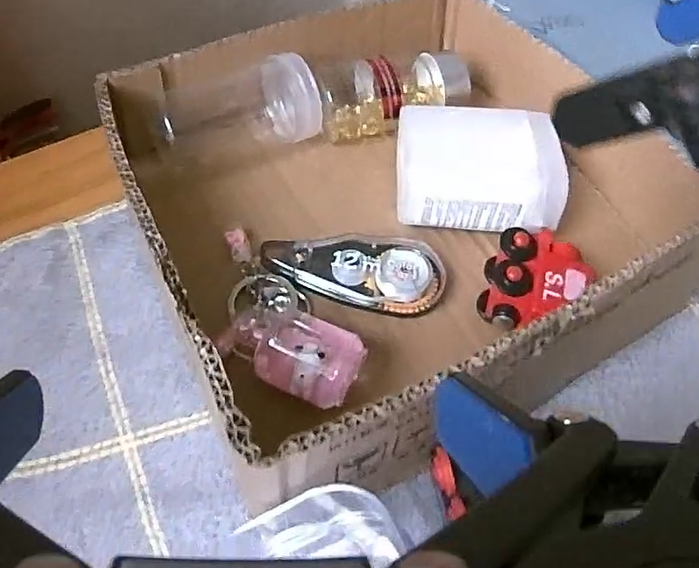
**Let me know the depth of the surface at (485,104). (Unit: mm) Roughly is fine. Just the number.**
421

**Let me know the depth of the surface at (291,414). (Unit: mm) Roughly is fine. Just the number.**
271

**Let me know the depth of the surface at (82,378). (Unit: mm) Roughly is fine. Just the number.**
291

